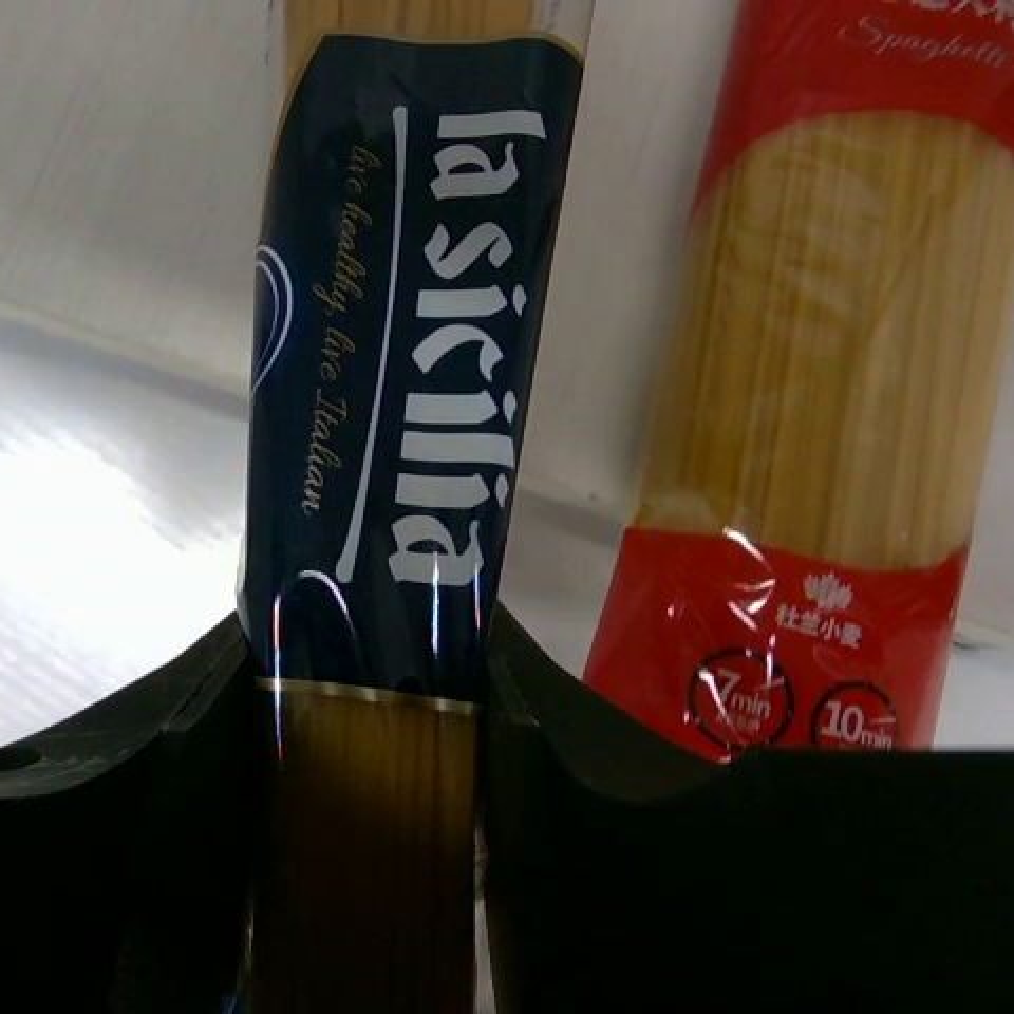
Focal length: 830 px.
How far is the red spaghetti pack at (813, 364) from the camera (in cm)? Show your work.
Actual span ≈ 7.6 cm
Opposite edges: (672, 336), (995, 401)
Span in the image = √((995 − 672)² + (401 − 336)²) = 329 px
Depth = focal length × actual span / span in the image = 830 × 7.6 / 329 = 19.2 cm
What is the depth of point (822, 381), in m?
0.186
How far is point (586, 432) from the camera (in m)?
0.209
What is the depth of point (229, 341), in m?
0.209
